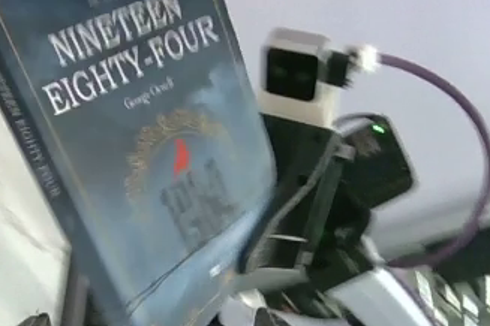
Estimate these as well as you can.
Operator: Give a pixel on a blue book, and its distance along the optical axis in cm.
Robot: (137, 142), 28.1 centimeters
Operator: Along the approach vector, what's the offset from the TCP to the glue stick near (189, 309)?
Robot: Not in view.
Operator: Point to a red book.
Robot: Red book not found.
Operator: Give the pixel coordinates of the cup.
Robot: Cup not visible.
